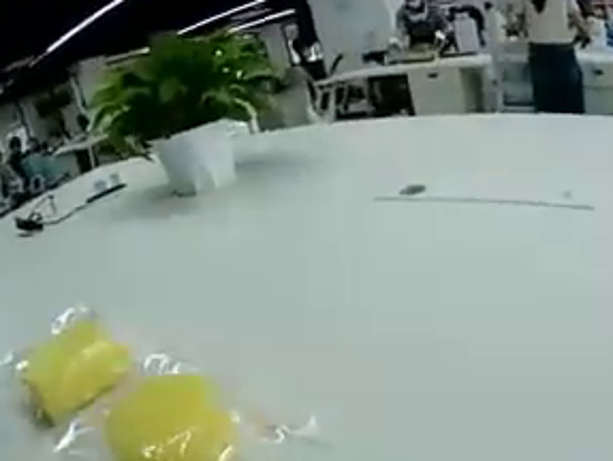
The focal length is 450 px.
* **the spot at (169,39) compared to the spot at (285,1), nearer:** The spot at (169,39)
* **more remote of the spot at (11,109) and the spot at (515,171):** The spot at (11,109)
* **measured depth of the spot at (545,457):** 0.194 meters
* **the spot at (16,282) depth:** 0.681 meters
